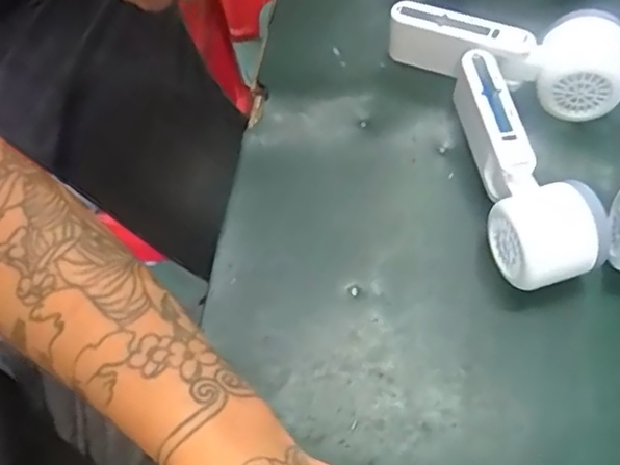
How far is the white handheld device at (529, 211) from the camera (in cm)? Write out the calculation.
Opposite edges: (479, 49), (538, 290)
Real size ≈ 16.2 cm
Size in pixels = √((538 - 479)² + (290 - 49)²) = 248 px
Focal length ≈ 630 px
Depth = focal length × real size / size in pixels = 630 × 16.2 / 248 = 41.2 cm
